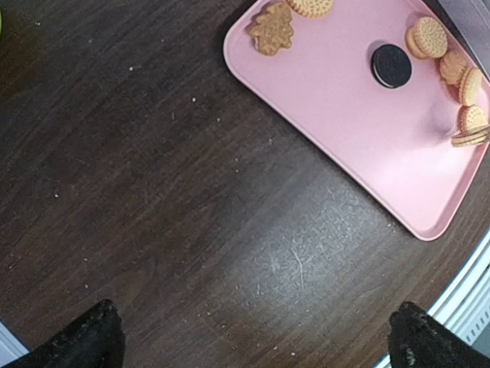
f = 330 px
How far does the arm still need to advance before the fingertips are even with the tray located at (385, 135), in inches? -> Approximately 9.1 in.
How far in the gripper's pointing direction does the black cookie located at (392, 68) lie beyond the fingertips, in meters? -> About 0.251 m.
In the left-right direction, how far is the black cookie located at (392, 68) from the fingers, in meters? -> 0.138 m to the right.
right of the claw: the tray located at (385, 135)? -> yes
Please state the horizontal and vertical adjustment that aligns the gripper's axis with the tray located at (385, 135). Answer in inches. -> 5.1 in to the right; 0.9 in down.
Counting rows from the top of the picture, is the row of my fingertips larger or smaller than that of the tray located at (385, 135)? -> Larger.
